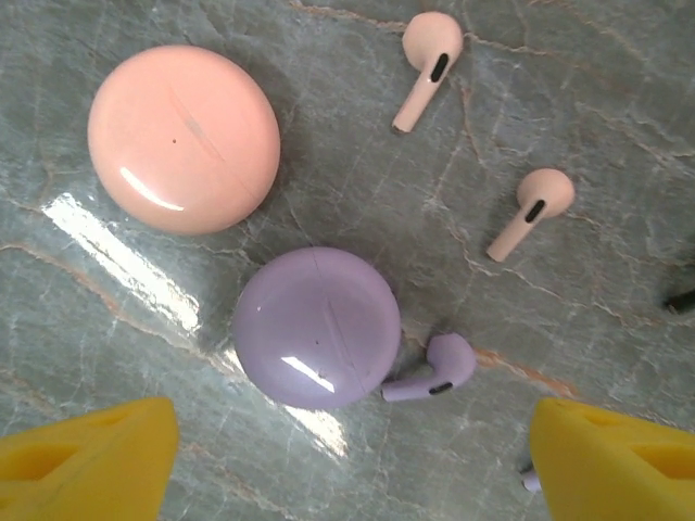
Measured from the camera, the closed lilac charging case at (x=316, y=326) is 0.120 metres away.
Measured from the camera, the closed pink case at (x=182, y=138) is 0.108 metres away.
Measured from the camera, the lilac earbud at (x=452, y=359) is 0.134 metres away.
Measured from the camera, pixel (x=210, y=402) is 0.141 metres away.
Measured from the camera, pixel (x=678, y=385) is 0.153 metres away.
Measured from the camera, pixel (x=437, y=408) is 0.148 metres away.
